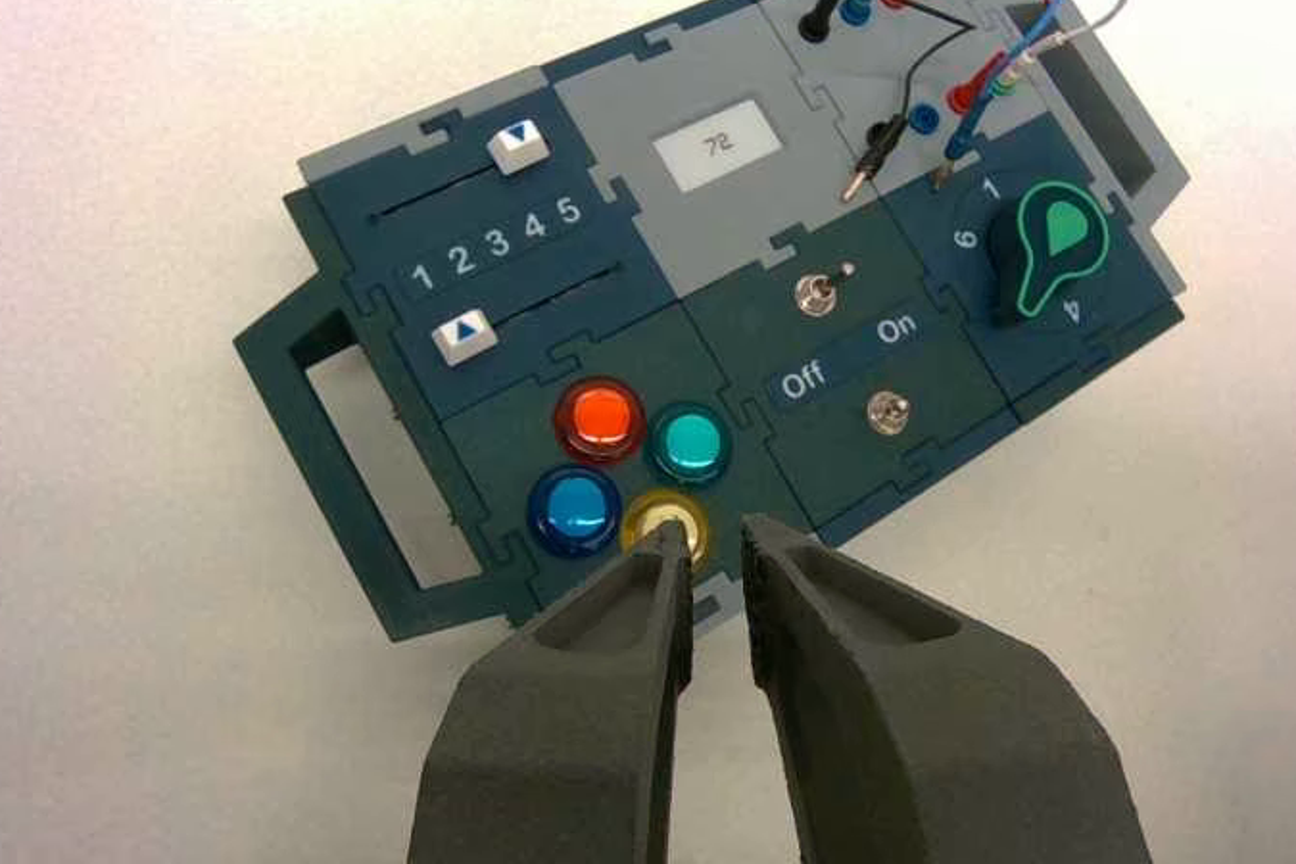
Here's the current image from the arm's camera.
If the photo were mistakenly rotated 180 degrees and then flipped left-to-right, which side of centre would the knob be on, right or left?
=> Right
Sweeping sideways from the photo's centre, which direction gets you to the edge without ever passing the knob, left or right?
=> Left
